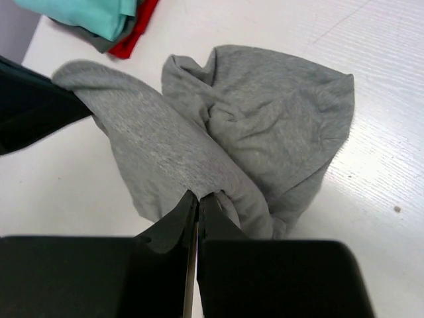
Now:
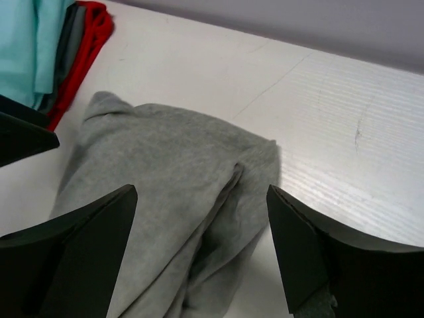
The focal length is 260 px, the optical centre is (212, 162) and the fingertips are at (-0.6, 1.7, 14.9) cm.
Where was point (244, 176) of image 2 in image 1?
[327, 105]
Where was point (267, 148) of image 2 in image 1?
[346, 80]
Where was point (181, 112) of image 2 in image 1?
[259, 52]
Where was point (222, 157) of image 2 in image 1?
[303, 91]
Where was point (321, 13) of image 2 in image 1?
out of view
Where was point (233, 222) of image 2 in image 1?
[314, 142]
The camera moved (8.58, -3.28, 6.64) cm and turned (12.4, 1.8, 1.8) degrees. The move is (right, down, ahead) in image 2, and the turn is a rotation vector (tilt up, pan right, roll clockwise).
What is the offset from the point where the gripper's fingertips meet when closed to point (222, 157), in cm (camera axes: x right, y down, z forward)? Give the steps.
In image 1: (303, 91)
Lens distortion: small
Without the rotation = (303, 91) rotated by (-12.4, -1.8, -1.8) degrees = (290, 147)
Shift in x = 290 - 222 = 68 px
Pixels from centre = 290 - 212 = 78 px
Depth = (focal length · move right - pixels from centre · move ahead) / shift = (260 · 8.58 - 78 · 6.64) / 68 = (2230.8 - 517.92) / 68 = 1712.88 / 68 = 25.2 cm
Right of the camera = (x - centre x) · depth / focal length = (222 - 212) · 25.2 / 260 = 1.0 cm
Down from the camera = (y - centre y) · depth / focal length = (157 - 162) · 25.2 / 260 = -0.5 cm
From the fingertips = (right, down, depth) - fingertips = (1.0, -0.5, 25.2) - (-0.6, 1.7, 14.9) = (1.6, -2.2, 10.3) cm
If I closed now, would that point be between the fingertips? no
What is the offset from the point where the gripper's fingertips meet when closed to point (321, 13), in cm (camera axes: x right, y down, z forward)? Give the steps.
In image 1: out of view, so can't triangulate
Estimated depth ≈ 22.2 cm
Right of the camera ≈ 9.5 cm
Down from the camera ≈ -12.9 cm
From the fingertips = (right, down, depth) - fingertips = (9.5, -12.9, 22.2) - (-0.6, 1.7, 14.9) = (10.1, -14.6, 7.3) cm
If I closed now, would that point be between the fingertips? no
